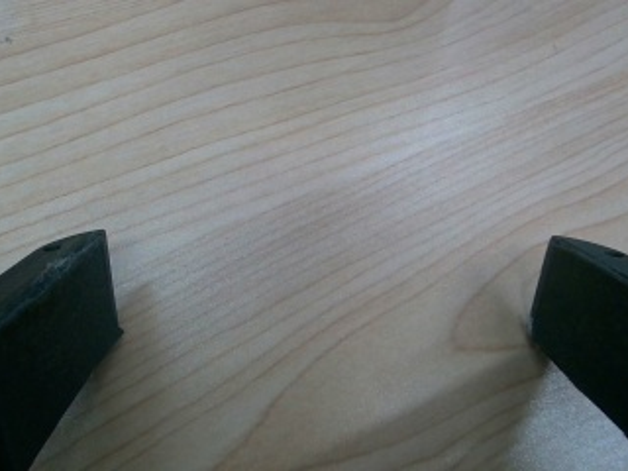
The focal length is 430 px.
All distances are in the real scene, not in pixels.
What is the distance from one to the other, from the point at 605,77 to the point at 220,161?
121 mm

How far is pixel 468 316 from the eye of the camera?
103 millimetres

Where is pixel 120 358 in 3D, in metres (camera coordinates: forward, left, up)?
(0.092, 0.043, -0.027)

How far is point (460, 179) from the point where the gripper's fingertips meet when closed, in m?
0.045

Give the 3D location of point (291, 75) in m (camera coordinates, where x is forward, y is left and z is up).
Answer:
(0.128, 0.007, 0.048)

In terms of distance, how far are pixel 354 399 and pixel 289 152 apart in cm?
6.5

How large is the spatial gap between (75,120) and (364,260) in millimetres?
89

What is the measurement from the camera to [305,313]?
0.100 metres

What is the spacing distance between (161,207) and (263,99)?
0.144 feet

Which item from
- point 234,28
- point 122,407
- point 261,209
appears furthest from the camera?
point 234,28

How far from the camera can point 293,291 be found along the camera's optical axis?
0.333 ft

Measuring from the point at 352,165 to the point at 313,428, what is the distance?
0.066 metres

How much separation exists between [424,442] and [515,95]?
0.334 ft

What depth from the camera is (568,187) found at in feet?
0.394

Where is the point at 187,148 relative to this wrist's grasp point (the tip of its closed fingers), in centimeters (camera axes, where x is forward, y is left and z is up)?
(0.1, 3.6, 3.2)

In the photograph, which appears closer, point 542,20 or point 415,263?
point 415,263

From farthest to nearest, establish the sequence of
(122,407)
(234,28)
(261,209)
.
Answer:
1. (234,28)
2. (261,209)
3. (122,407)

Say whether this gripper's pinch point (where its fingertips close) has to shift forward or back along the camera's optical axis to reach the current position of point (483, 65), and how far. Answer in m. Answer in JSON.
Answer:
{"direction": "forward", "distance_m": 0.022}

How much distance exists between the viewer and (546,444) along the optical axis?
0.093m

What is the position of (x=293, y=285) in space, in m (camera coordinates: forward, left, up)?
(0.102, 0.005, -0.012)

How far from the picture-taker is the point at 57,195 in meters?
0.106

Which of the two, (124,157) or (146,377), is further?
(124,157)

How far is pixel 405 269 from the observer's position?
106 mm

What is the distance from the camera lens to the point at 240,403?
0.090 m

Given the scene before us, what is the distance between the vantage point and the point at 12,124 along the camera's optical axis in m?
0.113

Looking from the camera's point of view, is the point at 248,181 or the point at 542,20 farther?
the point at 542,20

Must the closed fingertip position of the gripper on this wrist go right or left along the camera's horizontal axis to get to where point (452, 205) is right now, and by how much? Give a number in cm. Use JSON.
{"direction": "right", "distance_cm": 3.5}
